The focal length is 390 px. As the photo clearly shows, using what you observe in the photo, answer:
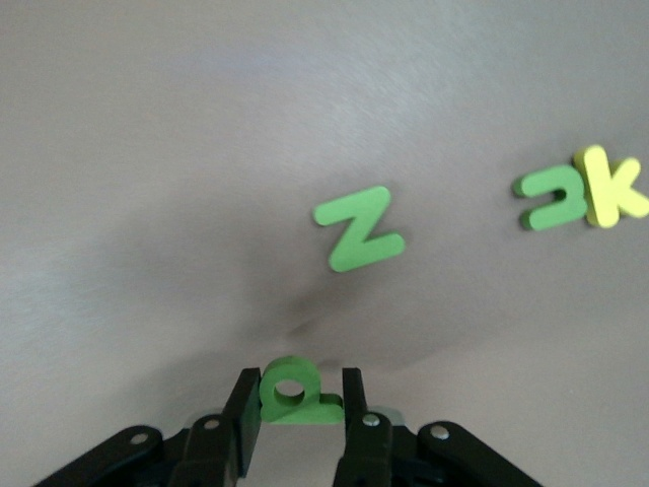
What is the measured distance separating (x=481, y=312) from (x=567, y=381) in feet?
0.18

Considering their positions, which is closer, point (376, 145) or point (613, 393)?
point (376, 145)

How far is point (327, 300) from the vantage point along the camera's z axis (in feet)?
0.56

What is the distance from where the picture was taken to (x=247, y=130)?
159 mm

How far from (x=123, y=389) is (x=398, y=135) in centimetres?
16.5

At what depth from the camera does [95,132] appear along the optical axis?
158 millimetres

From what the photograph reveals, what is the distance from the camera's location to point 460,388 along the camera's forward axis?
0.18 meters

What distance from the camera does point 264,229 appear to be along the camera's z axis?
0.544 ft

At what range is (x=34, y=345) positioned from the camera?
173 millimetres

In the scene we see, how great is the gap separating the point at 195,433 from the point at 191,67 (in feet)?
0.43

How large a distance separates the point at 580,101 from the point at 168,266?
18.4 centimetres

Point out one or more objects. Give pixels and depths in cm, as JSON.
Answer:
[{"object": "small green letter", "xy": [295, 399], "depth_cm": 15.3}]

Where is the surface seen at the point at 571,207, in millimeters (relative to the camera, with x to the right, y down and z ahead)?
(99, -15, 158)

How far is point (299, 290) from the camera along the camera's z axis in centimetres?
17.1

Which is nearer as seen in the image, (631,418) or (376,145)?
(376,145)

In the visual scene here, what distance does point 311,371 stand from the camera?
150mm

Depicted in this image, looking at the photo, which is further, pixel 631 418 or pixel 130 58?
pixel 631 418

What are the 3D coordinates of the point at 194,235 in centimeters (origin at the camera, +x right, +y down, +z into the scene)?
(-5.6, -0.4, 16.6)
